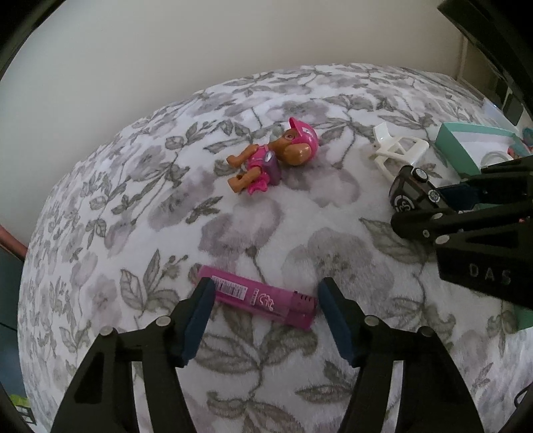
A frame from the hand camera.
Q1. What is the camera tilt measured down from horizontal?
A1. 57°

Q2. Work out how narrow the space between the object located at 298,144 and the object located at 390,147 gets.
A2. 5 centimetres

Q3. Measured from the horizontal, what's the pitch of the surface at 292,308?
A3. 16°

